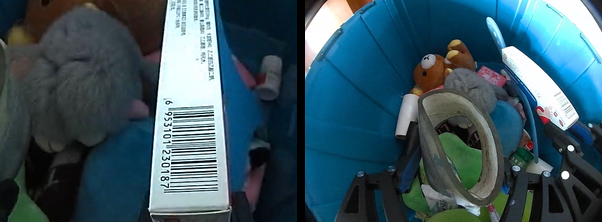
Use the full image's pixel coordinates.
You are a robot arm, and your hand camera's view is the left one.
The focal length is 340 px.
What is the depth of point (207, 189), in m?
0.097
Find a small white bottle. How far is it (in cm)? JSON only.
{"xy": [269, 74], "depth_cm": 39.0}
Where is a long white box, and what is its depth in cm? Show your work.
Pixel: (192, 101)
Edge pixels: (156, 114), (224, 114)
Size in the image = 224 - 156 = 68 px
Physical size ~ 2.3 cm
Distance = focal length * physical size / size in the image = 340 * 2.3 / 68 = 11.5 cm
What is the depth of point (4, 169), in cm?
12.6
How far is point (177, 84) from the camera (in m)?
0.122
